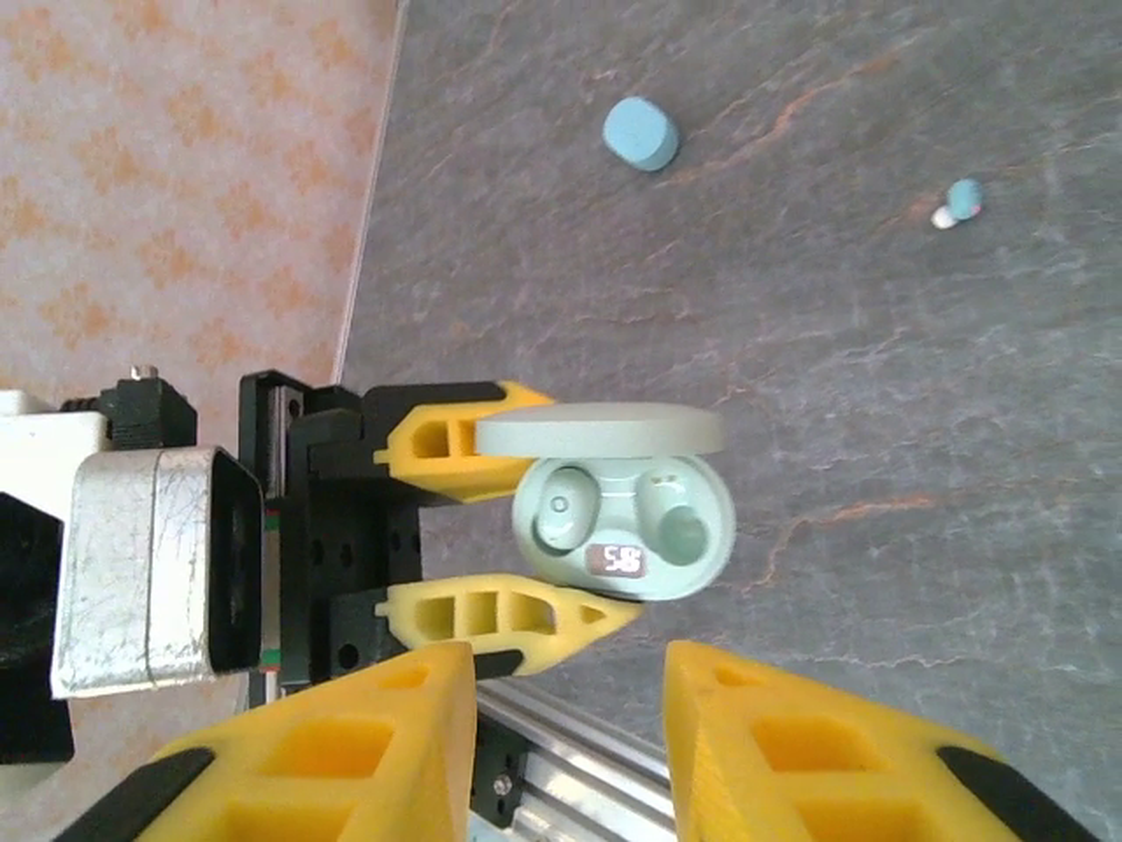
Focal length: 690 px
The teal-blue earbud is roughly 0.04 m across.
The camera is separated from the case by 0.18 m.
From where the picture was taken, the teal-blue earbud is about 0.49 m away.
